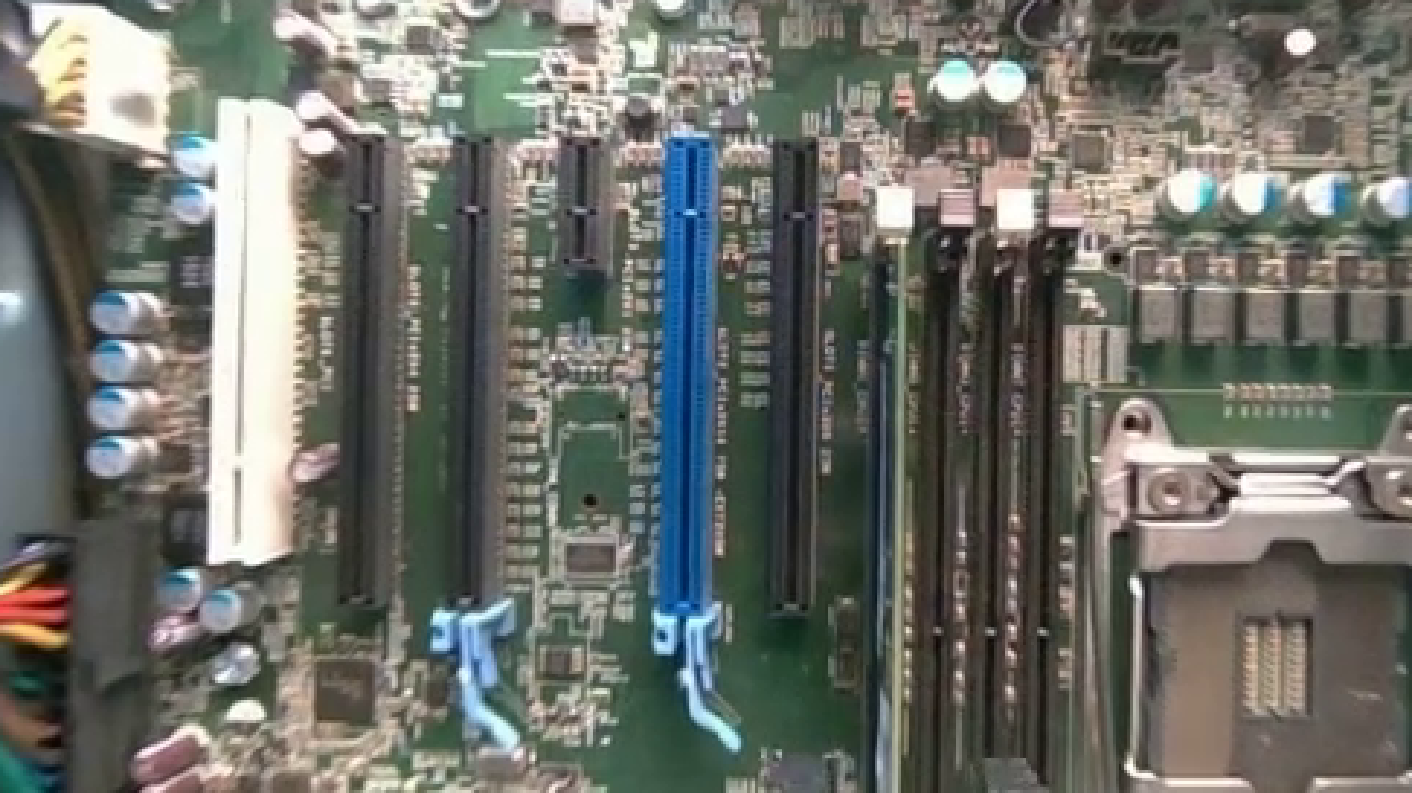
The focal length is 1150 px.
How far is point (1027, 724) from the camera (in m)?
0.224
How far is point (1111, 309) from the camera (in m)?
0.228
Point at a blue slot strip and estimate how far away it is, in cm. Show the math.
Position in the image: (687, 373)
Opposite edges: (673, 135), (697, 727)
Size in pixels = √((697 - 673)² + (727 - 135)²) = 592 px
Physical size ≈ 11.0 cm
Distance from the camera = focal length × physical size / size in pixels = 1150 × 11.0 / 592 = 21.4 cm
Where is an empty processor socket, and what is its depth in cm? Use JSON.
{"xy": [1276, 643], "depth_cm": 22.5}
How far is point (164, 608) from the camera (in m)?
0.217
